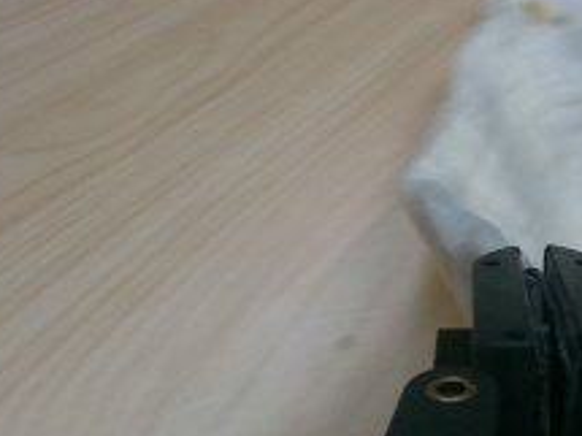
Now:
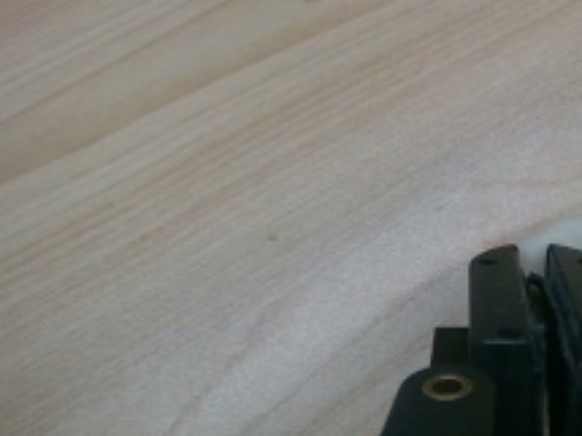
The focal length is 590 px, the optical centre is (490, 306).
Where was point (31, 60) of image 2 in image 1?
out of view
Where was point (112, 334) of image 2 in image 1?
out of view
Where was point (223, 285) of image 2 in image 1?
out of view
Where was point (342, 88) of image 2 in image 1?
out of view
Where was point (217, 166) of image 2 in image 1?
out of view
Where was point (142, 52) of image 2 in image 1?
out of view
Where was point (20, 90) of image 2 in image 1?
out of view
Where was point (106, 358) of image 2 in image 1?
out of view
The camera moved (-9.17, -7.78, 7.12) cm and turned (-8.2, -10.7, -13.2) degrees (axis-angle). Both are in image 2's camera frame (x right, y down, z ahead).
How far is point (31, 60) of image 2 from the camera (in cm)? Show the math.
In image 1: out of view, so can't triangulate
Depth by eye ≈ 13.1 cm
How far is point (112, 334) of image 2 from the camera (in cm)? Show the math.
In image 1: out of view, so can't triangulate
Depth by eye ≈ 11.3 cm
